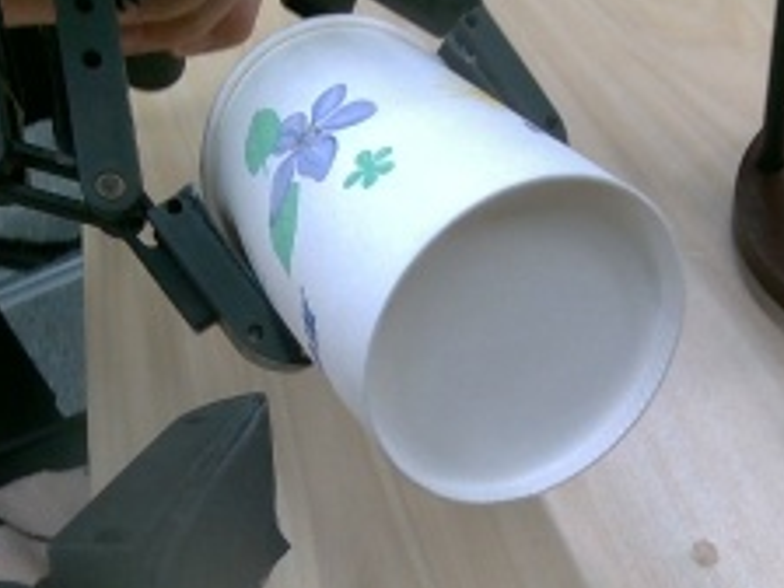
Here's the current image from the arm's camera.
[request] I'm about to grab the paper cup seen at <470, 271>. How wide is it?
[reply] Just about 4.7 centimetres.
